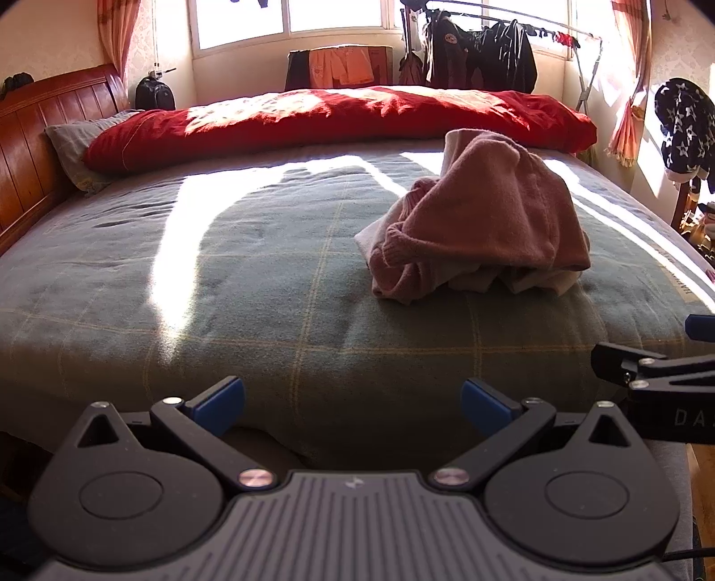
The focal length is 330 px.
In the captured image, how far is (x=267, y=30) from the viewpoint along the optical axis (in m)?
1.93

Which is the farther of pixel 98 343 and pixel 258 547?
pixel 98 343

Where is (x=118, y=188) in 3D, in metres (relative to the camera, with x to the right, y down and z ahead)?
(-0.756, -0.364, 0.827)

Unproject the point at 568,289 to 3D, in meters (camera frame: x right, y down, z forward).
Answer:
(0.236, -0.014, 0.314)

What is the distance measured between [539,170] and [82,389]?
578 millimetres

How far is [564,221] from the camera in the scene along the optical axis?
0.29 metres

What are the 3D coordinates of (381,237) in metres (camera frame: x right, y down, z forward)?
(0.027, -0.064, 0.327)

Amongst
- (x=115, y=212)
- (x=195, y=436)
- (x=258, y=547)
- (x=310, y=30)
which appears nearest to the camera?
(x=258, y=547)

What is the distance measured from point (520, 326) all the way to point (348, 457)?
0.673 ft

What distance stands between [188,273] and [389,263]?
0.867ft

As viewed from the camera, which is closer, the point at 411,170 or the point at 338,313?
the point at 338,313

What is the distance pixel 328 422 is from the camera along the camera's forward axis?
27.0 cm

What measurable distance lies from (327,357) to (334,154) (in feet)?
2.16

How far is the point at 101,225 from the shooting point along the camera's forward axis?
1.872 ft

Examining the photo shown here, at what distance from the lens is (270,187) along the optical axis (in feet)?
2.05

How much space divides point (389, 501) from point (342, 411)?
0.22 m

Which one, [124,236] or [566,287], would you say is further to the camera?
[124,236]

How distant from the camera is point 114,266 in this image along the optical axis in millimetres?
423

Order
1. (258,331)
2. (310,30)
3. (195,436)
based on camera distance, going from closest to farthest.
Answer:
(195,436)
(258,331)
(310,30)

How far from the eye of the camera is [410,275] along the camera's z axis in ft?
0.97

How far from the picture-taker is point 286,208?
0.52m

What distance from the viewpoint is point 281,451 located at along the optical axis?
0.901ft

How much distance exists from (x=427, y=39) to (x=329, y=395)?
6.655ft
